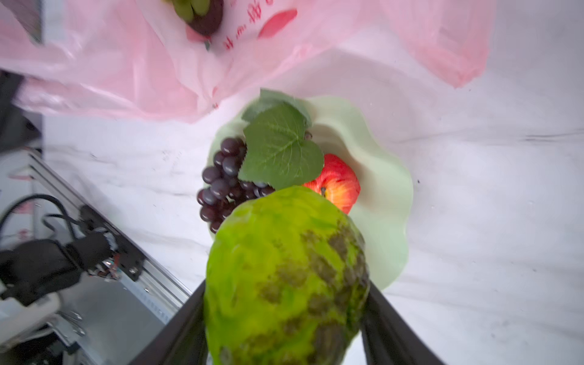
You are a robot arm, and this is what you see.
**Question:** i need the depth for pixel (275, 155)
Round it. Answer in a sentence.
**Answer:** The distance from the camera to pixel (275, 155) comes out to 0.17 metres.

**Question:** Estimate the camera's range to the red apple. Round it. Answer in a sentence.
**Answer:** From where the picture was taken, the red apple is about 0.18 metres away.

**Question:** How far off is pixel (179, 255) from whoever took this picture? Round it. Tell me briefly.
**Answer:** In camera coordinates, pixel (179, 255) has a depth of 0.38 metres.

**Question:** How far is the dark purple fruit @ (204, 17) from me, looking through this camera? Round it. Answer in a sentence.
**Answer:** From the lens, the dark purple fruit @ (204, 17) is about 0.24 metres away.

